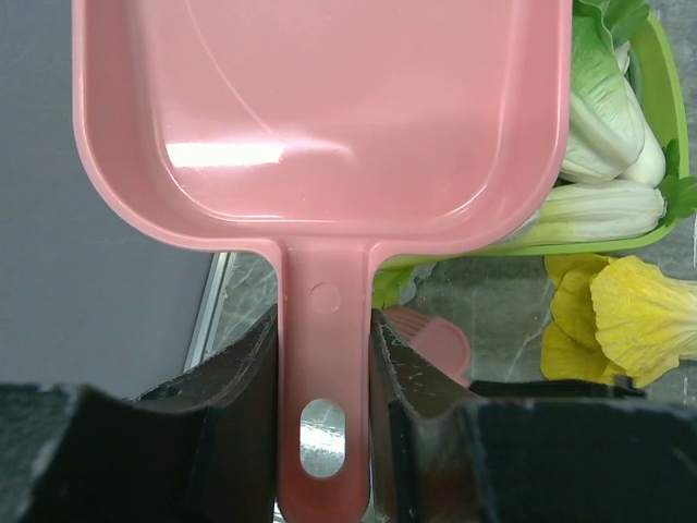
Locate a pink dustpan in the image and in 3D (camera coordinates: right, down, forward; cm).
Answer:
(327, 109), at (-0.6, -4.8, 13.3)

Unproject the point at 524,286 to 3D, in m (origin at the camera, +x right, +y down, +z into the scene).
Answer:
(0.195, 0.024, 0.468)

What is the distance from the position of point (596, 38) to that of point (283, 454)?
1.317 ft

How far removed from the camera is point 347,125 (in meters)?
0.13

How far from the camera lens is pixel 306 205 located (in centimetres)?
13.8

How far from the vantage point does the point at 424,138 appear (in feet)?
0.44

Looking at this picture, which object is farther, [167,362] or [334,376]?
[167,362]

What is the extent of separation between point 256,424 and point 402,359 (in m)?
0.03

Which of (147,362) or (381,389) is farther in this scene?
(147,362)

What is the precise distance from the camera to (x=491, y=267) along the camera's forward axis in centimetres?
47.5

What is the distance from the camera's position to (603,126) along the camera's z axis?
34.6 centimetres

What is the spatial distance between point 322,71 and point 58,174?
0.25 metres

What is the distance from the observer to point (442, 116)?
0.13m

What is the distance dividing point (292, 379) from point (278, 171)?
6.5 centimetres

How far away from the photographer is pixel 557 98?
0.12 metres

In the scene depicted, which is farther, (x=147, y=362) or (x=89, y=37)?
(x=147, y=362)

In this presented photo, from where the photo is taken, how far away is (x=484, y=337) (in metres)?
0.46

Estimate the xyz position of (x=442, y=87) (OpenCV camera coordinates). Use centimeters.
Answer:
(3.0, -5.5, 13.3)
